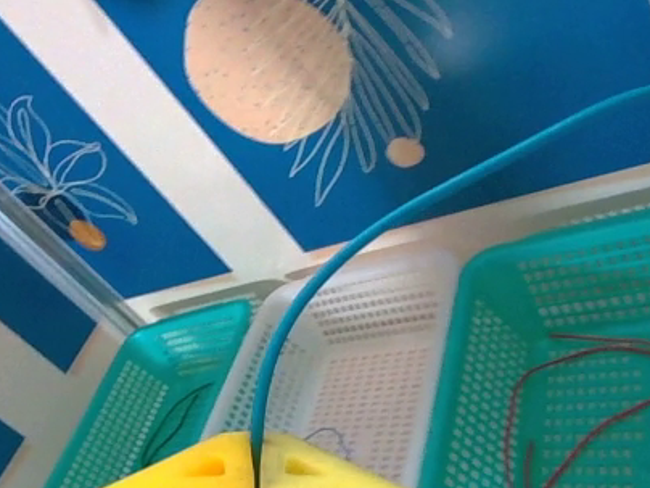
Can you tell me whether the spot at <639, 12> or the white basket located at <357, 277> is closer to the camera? spot at <639, 12>
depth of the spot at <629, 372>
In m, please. 0.579
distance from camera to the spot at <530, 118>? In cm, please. 56.3
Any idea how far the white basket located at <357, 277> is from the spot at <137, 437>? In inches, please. 16.4
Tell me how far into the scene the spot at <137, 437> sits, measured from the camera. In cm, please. 88.2
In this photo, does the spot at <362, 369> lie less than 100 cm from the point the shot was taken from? Yes.
